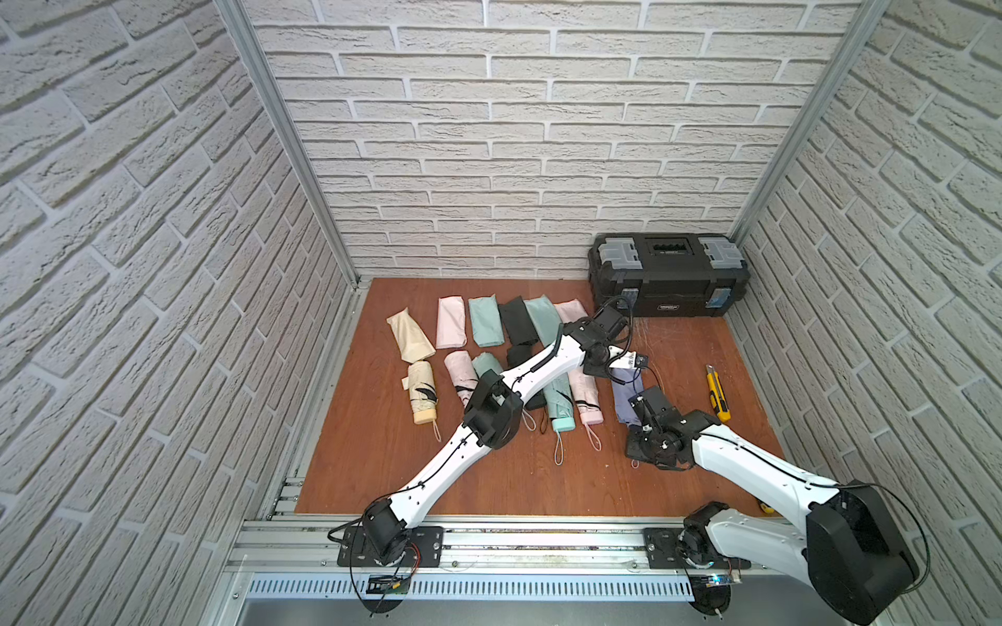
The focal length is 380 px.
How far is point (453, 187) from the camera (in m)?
1.026
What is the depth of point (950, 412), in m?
0.583
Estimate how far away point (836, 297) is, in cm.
79.0
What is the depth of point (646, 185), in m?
1.028
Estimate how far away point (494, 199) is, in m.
1.058
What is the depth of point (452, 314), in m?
1.109
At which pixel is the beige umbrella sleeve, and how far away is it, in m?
(413, 344), 1.040 m
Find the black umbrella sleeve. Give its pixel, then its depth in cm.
(518, 325), 109.8 cm
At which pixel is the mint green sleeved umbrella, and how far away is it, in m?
(485, 317), 1.117 m
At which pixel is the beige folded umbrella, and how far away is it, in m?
(419, 383), 0.947 m
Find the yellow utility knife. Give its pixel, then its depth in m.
(717, 396), 0.956 m
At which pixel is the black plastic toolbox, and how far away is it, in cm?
(688, 274), 102.0 cm
